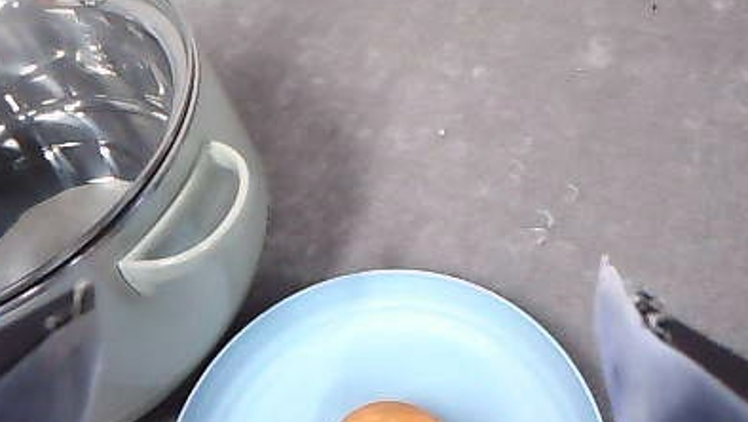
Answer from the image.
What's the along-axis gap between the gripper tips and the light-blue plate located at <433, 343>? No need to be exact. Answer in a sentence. For the fingertips to be even with the light-blue plate located at <433, 343>, the arm must advance 0.24 metres.
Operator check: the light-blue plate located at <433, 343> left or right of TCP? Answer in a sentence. Compared with the jaws, the light-blue plate located at <433, 343> is off to the right.
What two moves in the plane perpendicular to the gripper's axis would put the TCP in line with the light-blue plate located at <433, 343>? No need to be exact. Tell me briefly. Go 0.04 metres to the right and 0.17 metres down.
